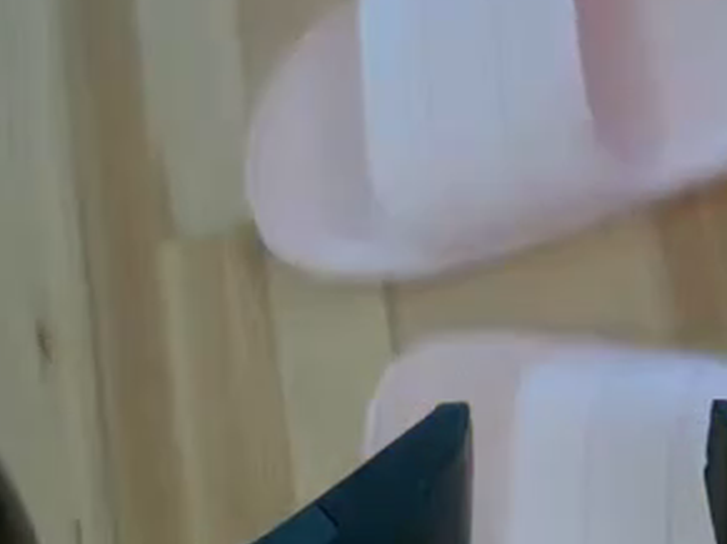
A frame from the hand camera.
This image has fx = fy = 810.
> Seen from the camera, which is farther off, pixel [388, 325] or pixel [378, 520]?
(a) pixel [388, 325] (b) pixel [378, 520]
a
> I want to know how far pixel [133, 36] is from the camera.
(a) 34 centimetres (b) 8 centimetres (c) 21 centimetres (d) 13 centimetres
a
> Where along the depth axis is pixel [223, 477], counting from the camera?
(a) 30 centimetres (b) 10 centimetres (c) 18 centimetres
a
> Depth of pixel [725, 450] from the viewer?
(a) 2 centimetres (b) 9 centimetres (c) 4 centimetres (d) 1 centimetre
b
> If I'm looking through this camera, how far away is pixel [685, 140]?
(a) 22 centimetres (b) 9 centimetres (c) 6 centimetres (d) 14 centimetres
a
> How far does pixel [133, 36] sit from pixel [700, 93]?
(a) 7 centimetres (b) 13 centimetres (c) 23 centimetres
c
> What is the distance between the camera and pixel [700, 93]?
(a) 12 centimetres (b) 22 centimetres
b
